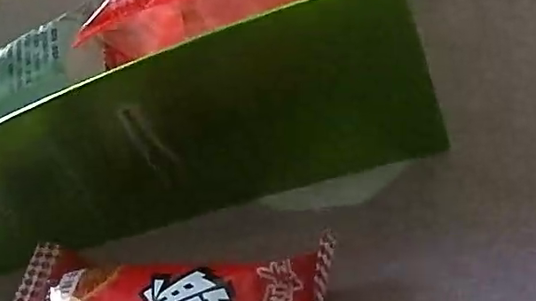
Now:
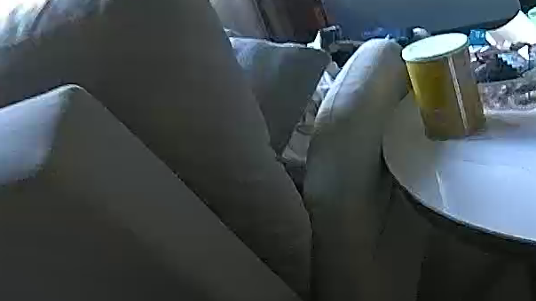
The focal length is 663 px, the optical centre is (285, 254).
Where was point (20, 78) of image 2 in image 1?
out of view
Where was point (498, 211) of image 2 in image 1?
out of view
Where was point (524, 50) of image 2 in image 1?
out of view
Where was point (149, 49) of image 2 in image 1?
out of view
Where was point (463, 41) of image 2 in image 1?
out of view
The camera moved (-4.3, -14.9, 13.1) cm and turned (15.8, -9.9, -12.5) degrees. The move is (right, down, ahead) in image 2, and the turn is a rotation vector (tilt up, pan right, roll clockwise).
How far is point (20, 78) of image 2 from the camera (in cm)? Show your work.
In image 1: out of view, so can't triangulate
Depth ≈ 46.6 cm
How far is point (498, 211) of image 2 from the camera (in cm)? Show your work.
In image 1: out of view, so can't triangulate
Depth ≈ 62.6 cm
